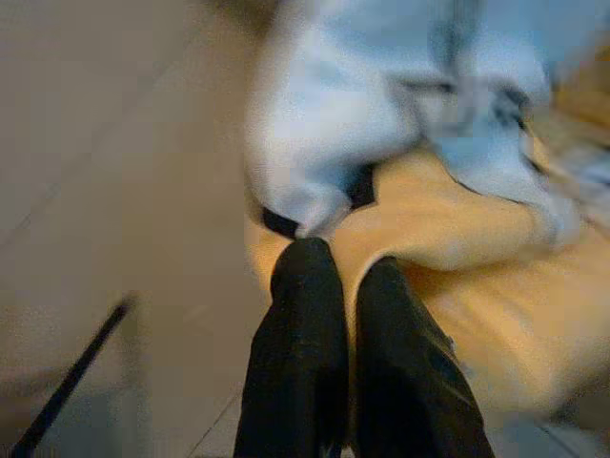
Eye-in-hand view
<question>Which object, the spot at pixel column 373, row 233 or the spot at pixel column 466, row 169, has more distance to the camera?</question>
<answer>The spot at pixel column 466, row 169 sits farther back.</answer>
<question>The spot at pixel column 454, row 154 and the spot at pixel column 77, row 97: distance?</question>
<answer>97.4 centimetres</answer>
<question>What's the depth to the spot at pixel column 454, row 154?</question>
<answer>12.8 centimetres, roughly.</answer>
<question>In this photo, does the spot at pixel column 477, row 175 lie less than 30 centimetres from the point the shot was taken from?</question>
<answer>yes</answer>
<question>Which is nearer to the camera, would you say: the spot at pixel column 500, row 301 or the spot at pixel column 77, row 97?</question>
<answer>I'd say the spot at pixel column 500, row 301.</answer>
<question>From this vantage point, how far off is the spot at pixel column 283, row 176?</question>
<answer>11.7 centimetres.</answer>
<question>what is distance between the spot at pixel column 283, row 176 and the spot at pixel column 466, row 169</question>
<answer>Looks like 6.0 centimetres.</answer>
